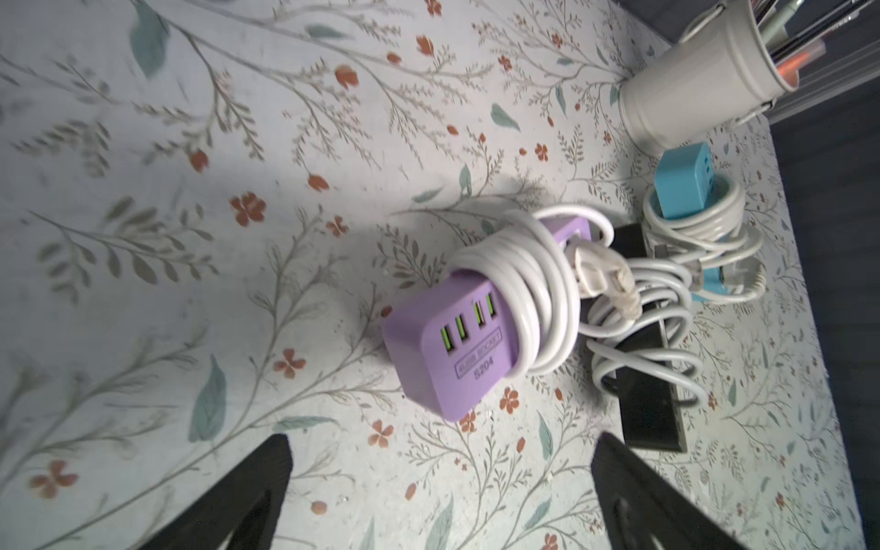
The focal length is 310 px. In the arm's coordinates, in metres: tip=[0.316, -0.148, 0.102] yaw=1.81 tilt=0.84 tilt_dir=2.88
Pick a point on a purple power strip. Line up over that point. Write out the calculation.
Purple power strip: at (447, 381)
Where the gripper would land: (363, 408)
Offset right in the picture ≈ 0.022 m
Offset up in the picture ≈ 0.016 m
Picture right, in the arm's axes = (cos(yaw), sin(yaw)) = (cos(1.81), sin(1.81)) = (-0.237, 0.972)
Picture up, in the arm's axes = (-sin(yaw), cos(yaw)) = (-0.972, -0.237)
Move = offset right · picture right + offset up · picture up = 0.022 · (-0.237, 0.972) + 0.016 · (-0.972, -0.237) = (-0.021, 0.018) m
Goal = tip + move = (0.316, -0.148) + (-0.021, 0.018) = (0.295, -0.130) m
Distance to move = √((-0.021)² + 0.018²) = 0.028 m
Lined up already (within 0.02 m)? 0.028 ≥ 0.02, so no
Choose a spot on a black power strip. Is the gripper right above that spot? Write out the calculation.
Black power strip: at (649, 409)
Where the gripper would land: (363, 408)
Offset right in the picture ≈ 0.172 m
Offset up in the picture ≈ -0.006 m
Picture right, in the arm's axes = (cos(yaw), sin(yaw)) = (cos(1.81), sin(1.81)) = (-0.237, 0.972)
Picture up, in the arm's axes = (-sin(yaw), cos(yaw)) = (-0.972, -0.237)
Move = offset right · picture right + offset up · picture up = 0.172 · (-0.237, 0.972) + (-0.006) · (-0.972, -0.237) = (-0.035, 0.169) m
Goal = tip + move = (0.316, -0.148) + (-0.035, 0.169) = (0.281, 0.021) m
Distance to move = √((-0.035)² + 0.169²) = 0.173 m
Lined up (within 0.02 m)? 0.173 ≥ 0.02, so no
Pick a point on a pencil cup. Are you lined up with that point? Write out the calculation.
Pencil cup: at (713, 81)
Where the gripper would land: (363, 408)
Offset right in the picture ≈ 0.281 m
Offset up in the picture ≈ 0.252 m
Picture right, in the arm's axes = (cos(yaw), sin(yaw)) = (cos(1.81), sin(1.81)) = (-0.237, 0.972)
Picture up, in the arm's axes = (-sin(yaw), cos(yaw)) = (-0.972, -0.237)
Move = offset right · picture right + offset up · picture up = 0.281 · (-0.237, 0.972) + 0.252 · (-0.972, -0.237) = (-0.312, 0.213) m
Goal = tip + move = (0.316, -0.148) + (-0.312, 0.213) = (0.004, 0.065) m
Distance to move = √((-0.312)² + 0.213²) = 0.378 m
Lined up (within 0.02 m)? 0.378 ≥ 0.02, so no
